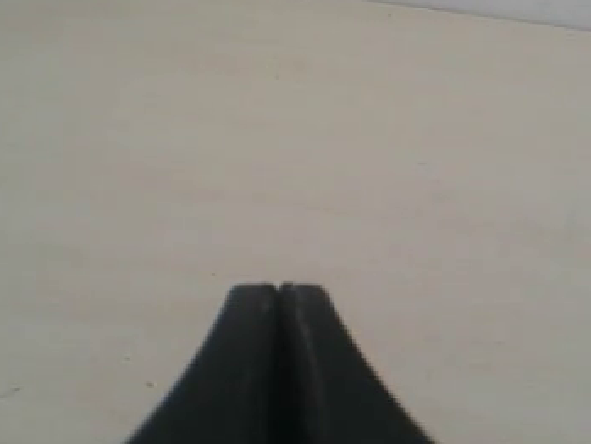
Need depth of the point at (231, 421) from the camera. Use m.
0.083 m

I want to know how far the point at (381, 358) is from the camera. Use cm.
37.1 cm

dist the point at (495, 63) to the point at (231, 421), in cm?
55.5 cm

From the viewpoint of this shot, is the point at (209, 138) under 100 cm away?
yes

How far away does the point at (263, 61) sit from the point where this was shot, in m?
0.560 m

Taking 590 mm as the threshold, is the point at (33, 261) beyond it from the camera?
no

